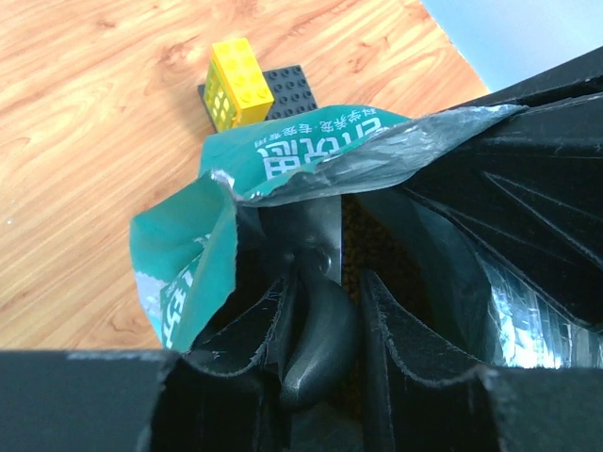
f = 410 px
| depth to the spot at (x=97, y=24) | 44.2 cm |
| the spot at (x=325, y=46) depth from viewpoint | 52.9 cm |
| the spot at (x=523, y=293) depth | 11.9 cm |
